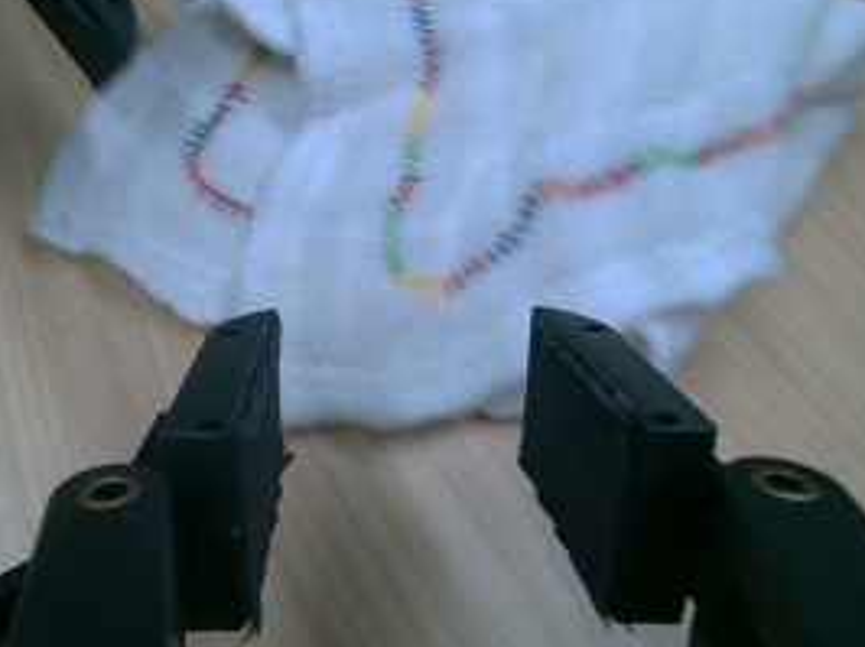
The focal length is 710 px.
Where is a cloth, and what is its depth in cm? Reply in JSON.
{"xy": [456, 125], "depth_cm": 15.0}
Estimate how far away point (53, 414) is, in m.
0.13
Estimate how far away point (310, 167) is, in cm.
15.1
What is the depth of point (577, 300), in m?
0.14
